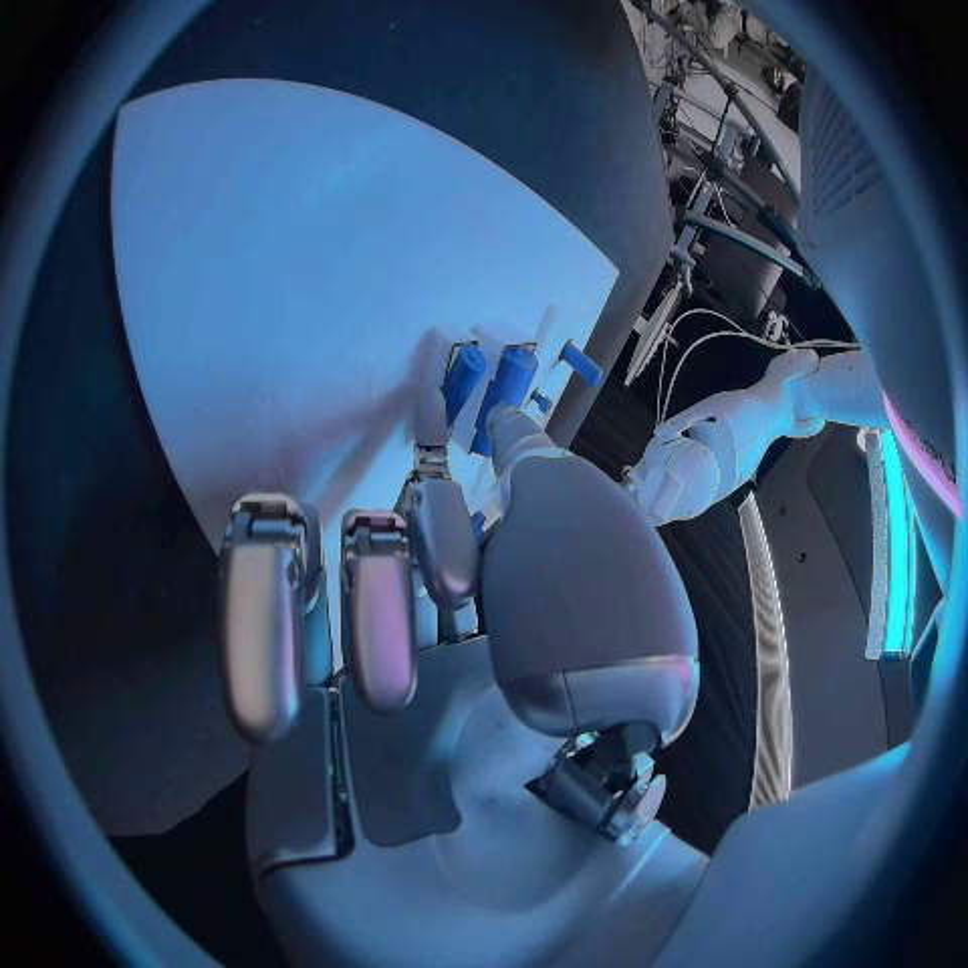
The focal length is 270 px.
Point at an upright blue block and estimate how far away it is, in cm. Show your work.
Location: (509, 382)
Opposite edges: (486, 390), (521, 405)
Span in pixels = sqrt((521 - 486)^2 + (405 - 390)^2) = 38 px
Actual span: about 2.2 cm
Distance from the camera = focal length * actual span / span in pixels = 270 * 2.2 / 38 = 15.6 cm
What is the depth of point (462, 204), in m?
0.09
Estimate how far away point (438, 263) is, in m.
0.10
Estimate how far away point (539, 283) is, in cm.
15.7
